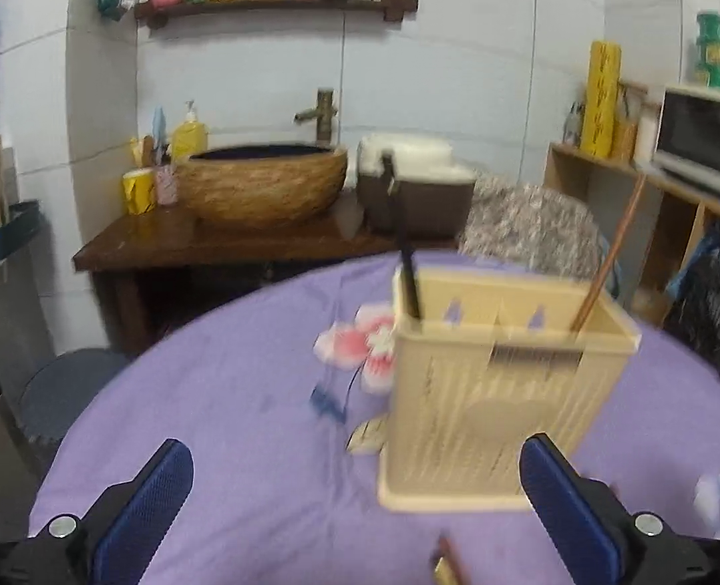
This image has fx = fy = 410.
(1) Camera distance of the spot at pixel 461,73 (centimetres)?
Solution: It's roughly 107.2 centimetres from the lens.
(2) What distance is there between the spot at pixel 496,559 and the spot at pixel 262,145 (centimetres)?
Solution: Around 103.1 centimetres, point to point.
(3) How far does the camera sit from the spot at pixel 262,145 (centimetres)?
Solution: 100.9 centimetres.
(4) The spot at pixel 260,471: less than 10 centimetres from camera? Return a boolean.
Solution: False
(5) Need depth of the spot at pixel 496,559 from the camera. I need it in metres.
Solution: Its depth is about 0.222 metres.
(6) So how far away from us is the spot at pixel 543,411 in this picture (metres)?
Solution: Close to 0.213 metres.
